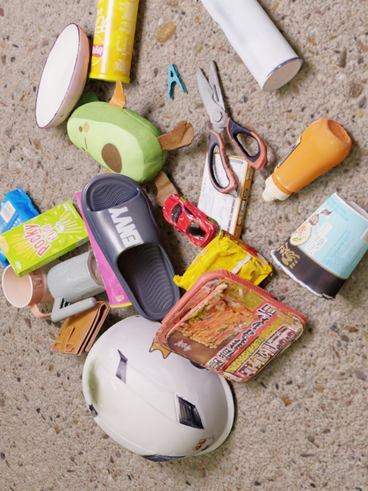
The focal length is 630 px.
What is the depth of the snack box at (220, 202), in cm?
98.9
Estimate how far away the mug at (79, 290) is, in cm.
113.6
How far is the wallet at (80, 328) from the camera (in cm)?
113.5
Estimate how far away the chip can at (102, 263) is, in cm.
107.9
